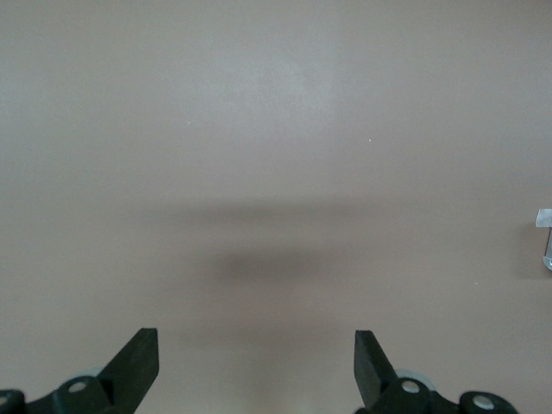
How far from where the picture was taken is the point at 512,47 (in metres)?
0.498

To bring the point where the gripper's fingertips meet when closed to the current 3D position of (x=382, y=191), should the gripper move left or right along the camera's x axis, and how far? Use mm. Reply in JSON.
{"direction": "right", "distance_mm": 177}

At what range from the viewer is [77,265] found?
1.789 ft

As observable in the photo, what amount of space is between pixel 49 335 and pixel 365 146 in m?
0.617

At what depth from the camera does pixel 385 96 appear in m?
0.507

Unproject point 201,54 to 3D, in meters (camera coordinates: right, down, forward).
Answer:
(-0.114, -0.229, 0.488)

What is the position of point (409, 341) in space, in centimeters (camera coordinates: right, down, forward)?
(23.1, 23.1, 58.8)

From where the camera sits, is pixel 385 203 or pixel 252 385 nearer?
pixel 385 203

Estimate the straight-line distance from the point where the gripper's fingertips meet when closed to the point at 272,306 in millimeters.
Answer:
417

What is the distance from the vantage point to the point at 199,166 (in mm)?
519

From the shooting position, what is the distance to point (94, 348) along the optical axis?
0.576 meters

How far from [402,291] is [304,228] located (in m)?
0.203

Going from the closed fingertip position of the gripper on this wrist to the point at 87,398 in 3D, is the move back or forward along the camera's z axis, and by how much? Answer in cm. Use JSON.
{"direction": "back", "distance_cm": 6.6}

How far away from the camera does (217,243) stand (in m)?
0.544

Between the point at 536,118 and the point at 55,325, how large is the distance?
0.856 metres

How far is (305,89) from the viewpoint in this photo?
19.75 inches

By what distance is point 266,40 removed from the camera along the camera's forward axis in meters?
0.487

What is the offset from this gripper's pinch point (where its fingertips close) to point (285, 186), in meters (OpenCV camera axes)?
(0.022, -0.100, 0.365)

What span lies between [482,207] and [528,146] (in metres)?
0.117

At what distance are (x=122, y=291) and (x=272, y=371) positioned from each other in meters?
0.294

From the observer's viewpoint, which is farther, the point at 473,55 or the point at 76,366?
the point at 76,366

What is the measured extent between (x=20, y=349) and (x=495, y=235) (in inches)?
32.74

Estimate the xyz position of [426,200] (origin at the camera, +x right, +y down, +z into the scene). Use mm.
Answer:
(240, -17, 540)

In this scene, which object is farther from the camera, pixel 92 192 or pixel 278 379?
pixel 278 379

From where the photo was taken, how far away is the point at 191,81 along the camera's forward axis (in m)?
0.495
